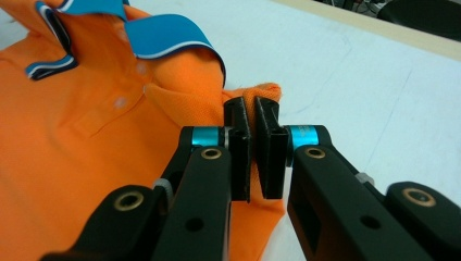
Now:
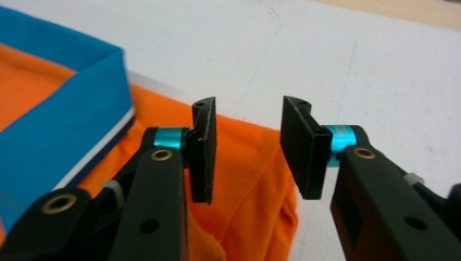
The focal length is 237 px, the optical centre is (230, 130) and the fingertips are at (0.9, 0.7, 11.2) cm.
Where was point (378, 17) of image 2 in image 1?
[433, 55]
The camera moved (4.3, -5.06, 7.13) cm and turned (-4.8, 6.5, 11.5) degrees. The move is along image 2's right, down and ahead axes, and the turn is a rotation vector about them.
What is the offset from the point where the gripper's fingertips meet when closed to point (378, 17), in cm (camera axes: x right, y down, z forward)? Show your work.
Match in image 1: (433, 55)
Lens distortion: small, but the parallax is too slight for a reliable depth
Depth ≈ 22.9 cm
Right of the camera ≈ 14.5 cm
Down from the camera ≈ -11.0 cm
From the fingertips = (right, down, depth) - fingertips = (14.5, -11.0, 22.9) - (0.9, 0.7, 11.2) = (13.6, -11.7, 11.7) cm
If I closed now, would that point be between the fingertips? no
